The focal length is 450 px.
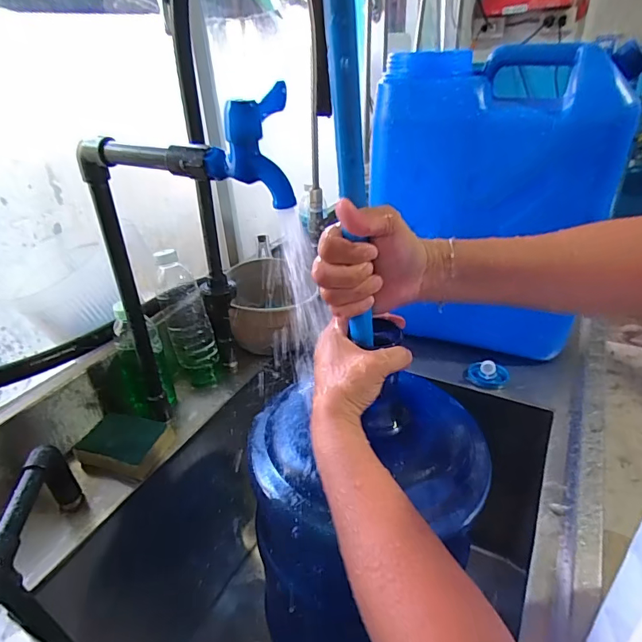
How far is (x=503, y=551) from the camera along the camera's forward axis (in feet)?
2.551

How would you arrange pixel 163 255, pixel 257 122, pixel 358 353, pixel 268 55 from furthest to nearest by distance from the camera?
pixel 268 55 > pixel 163 255 > pixel 358 353 > pixel 257 122

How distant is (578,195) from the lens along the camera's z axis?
0.574m

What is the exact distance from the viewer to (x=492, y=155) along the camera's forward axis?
58.4 cm

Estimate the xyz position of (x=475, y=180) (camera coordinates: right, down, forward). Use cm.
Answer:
(20.3, -18.2, 60.2)

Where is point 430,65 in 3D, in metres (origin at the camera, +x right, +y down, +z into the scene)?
(0.142, -0.332, 0.607)

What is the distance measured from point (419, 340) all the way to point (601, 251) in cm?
39.7

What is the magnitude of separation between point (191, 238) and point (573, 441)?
730 mm

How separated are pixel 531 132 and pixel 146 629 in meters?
0.909

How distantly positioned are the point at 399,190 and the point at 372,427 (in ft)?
1.192

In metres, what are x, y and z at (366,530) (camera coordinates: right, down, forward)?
(0.031, 0.142, 0.296)

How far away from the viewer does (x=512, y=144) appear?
0.573 metres

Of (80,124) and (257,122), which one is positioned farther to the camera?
(80,124)

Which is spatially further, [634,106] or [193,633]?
[193,633]

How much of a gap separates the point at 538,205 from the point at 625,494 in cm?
138.4

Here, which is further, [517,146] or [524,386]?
[524,386]

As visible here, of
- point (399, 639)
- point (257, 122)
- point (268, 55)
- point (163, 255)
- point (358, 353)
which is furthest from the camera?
point (268, 55)

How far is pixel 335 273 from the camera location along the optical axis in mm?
361

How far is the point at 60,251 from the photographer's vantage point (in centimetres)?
64.4

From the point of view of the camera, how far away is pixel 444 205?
2.056ft

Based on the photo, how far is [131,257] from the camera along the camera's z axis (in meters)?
0.772

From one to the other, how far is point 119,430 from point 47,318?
0.582ft

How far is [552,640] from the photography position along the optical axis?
0.367 meters
